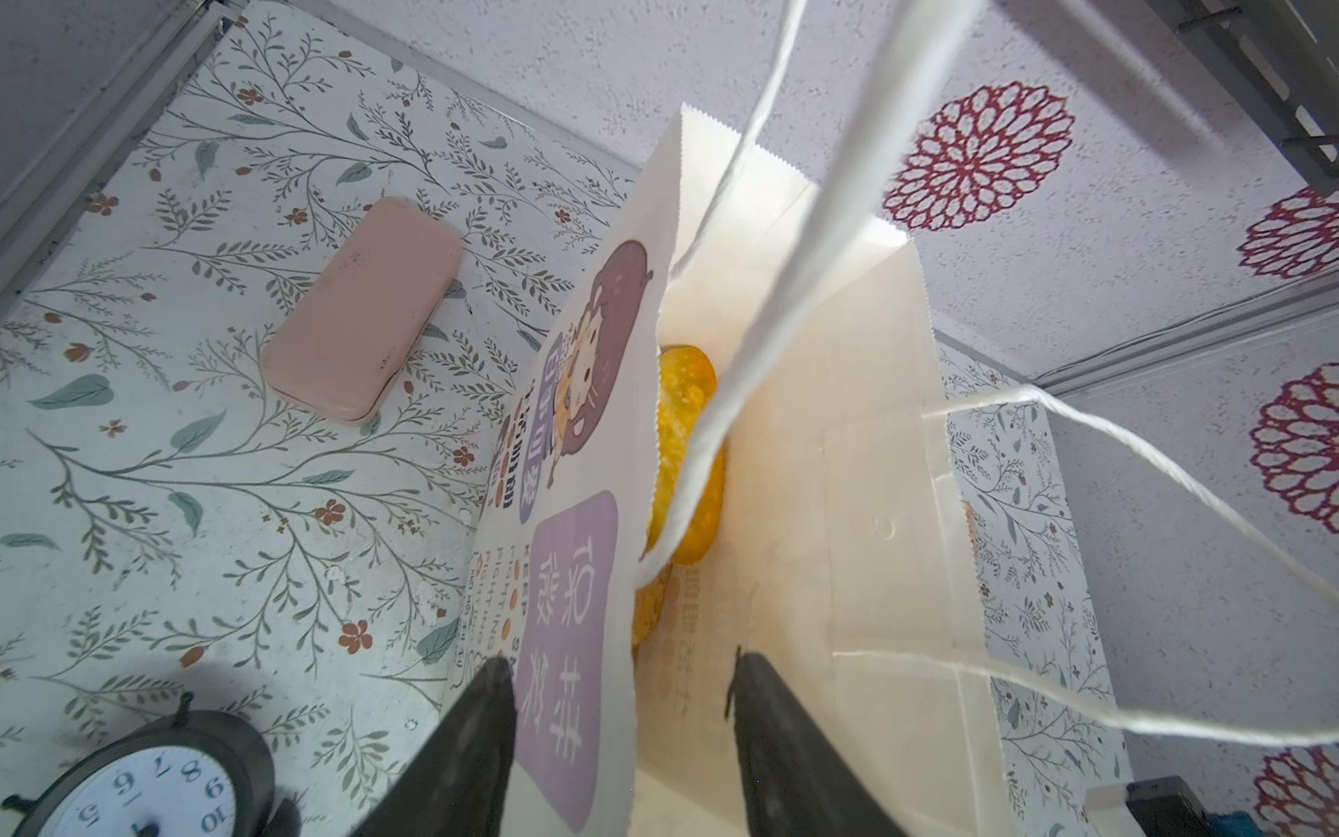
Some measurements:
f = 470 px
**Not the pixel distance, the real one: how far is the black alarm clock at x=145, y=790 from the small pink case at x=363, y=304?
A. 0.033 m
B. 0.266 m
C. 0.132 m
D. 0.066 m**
B.

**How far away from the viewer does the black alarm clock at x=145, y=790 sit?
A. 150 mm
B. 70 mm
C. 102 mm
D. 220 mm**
D.

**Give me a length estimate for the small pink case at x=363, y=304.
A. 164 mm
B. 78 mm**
A.

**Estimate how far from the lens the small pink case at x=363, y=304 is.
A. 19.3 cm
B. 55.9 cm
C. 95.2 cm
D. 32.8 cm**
D.

